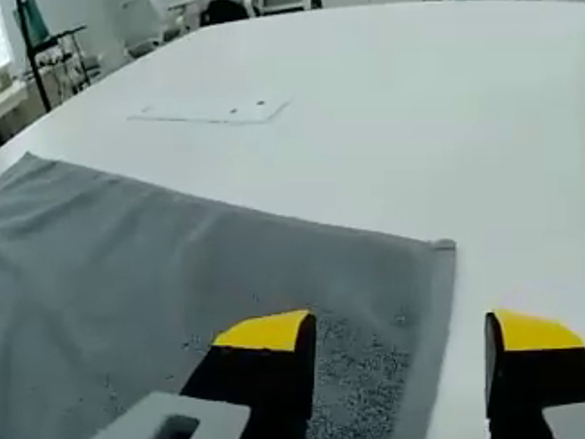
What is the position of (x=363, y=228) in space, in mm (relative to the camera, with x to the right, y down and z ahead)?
(43, 6, 232)

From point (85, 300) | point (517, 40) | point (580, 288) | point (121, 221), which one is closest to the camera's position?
point (580, 288)

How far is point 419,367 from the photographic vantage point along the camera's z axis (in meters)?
0.154

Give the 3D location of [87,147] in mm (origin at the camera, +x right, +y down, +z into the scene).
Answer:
(-304, -86, 493)

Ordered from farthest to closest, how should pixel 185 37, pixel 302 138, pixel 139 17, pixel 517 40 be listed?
pixel 139 17 > pixel 185 37 > pixel 517 40 > pixel 302 138

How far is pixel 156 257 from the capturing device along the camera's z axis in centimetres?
26.5

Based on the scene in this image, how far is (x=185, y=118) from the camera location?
1.530 feet

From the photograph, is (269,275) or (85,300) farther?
(85,300)

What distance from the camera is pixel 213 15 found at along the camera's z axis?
2.444m

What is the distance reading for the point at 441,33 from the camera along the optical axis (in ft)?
1.662

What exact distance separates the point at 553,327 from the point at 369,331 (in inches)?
4.08

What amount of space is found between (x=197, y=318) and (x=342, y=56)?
431 mm

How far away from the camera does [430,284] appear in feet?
0.608

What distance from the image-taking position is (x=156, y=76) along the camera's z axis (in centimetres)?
72.0

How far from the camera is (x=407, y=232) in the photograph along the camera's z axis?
8.60 inches

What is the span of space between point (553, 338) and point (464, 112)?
27.5 cm

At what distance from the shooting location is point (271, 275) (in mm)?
224

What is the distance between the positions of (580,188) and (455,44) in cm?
34.9

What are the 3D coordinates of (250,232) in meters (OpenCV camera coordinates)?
(-0.029, 0.009, 0.260)

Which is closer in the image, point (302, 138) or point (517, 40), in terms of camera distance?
point (302, 138)

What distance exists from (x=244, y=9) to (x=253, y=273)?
8.695 ft

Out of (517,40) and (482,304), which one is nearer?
(482,304)

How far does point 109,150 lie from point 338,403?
1.400 ft
